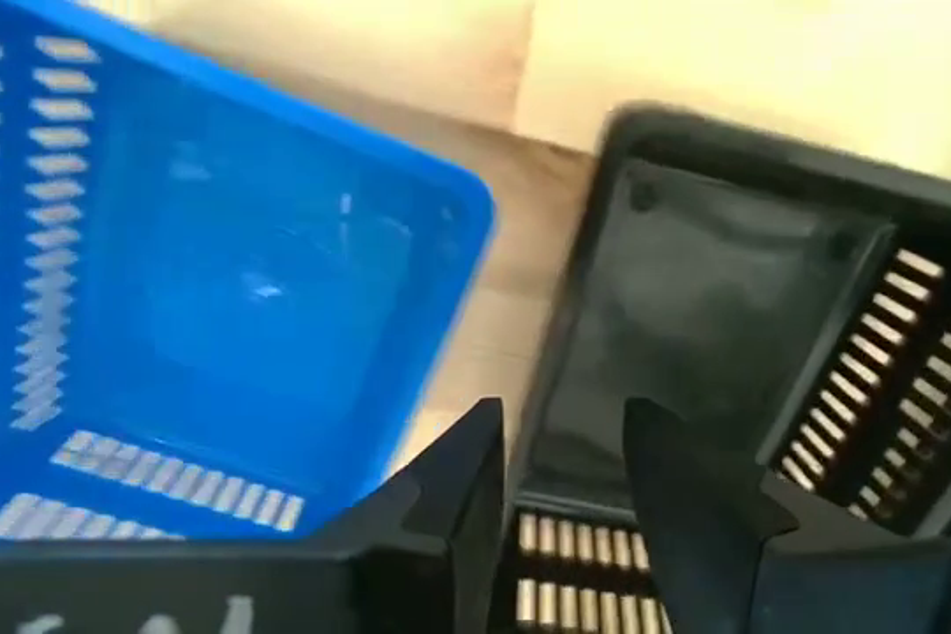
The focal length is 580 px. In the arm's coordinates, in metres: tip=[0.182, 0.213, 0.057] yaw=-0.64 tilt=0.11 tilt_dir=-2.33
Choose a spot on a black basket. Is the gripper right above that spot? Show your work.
Black basket: at (821, 296)
Where the gripper would land: (557, 281)
Offset right in the picture ≈ 0.077 m
Offset up in the picture ≈ -0.004 m
Picture right, in the arm's axes = (cos(yaw), sin(yaw)) = (cos(-0.64), sin(-0.64)) = (0.802, -0.597)
Picture up, in the arm's axes = (-sin(yaw), cos(yaw)) = (0.597, 0.802)
Move = offset right × picture right + offset up × picture up = 0.077 × (0.802, -0.597) + (-0.004) × (0.597, 0.802) = (0.059, -0.049) m
Target = tip + move = (0.182, 0.213) + (0.059, -0.049) = (0.241, 0.164) m
Length of the move = √(0.059² + (-0.049)²) = 0.077 m
Lined up (within 0.02 m)? 0.077 ≥ 0.02, so no
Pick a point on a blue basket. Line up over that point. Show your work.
Blue basket: at (217, 247)
Where the gripper would land: (557, 281)
Offset right in the picture ≈ -0.097 m
Offset up in the picture ≈ 0.011 m
Picture right, in the arm's axes = (cos(yaw), sin(yaw)) = (cos(-0.64), sin(-0.64)) = (0.802, -0.597)
Picture up, in the arm's axes = (-sin(yaw), cos(yaw)) = (0.597, 0.802)
Move = offset right × picture right + offset up × picture up = -0.097 × (0.802, -0.597) + 0.011 × (0.597, 0.802) = (-0.071, 0.067) m
Target = tip + move = (0.182, 0.213) + (-0.071, 0.067) = (0.111, 0.280) m
Length of the move = √((-0.071)² + 0.067²) = 0.098 m
Lined up before the move (within 0.02 m)? 0.098 ≥ 0.02, so no
